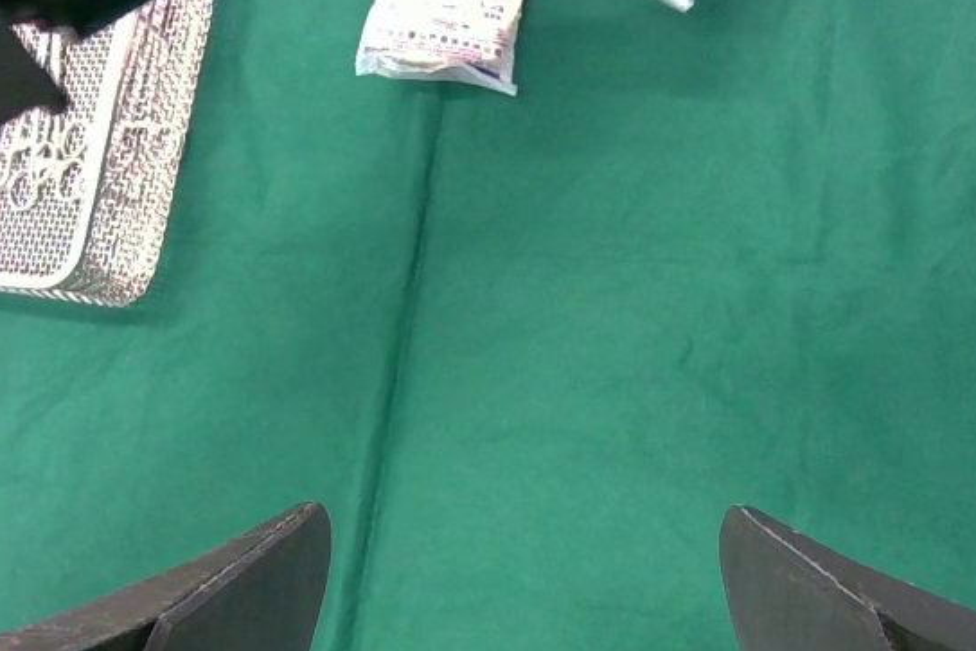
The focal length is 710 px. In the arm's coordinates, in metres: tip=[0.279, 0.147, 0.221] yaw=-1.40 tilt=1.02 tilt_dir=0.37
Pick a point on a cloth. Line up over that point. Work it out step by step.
Cloth: at (766, 256)
Going straight down, the gripper lands at: (649, 506)
Offset right in the picture: about 0.062 m
Offset up in the picture: about 0.125 m
Picture right, in the arm's axes = (cos(yaw), sin(yaw)) = (cos(-1.40), sin(-1.40)) = (0.170, -0.985)
Picture up, in the arm's axes = (-sin(yaw), cos(yaw)) = (0.985, 0.170)
Move = offset right * picture right + offset up * picture up = 0.062 * (0.170, -0.985) + 0.125 * (0.985, 0.170) = (0.134, -0.040) m
New position = tip + move = (0.279, 0.147) + (0.134, -0.040) = (0.413, 0.107) m
Distance to move = sqrt(0.134^2 + (-0.040)^2) = 0.140 m
Lined up before the move (within 0.02 m)? 0.140 >= 0.02, so no
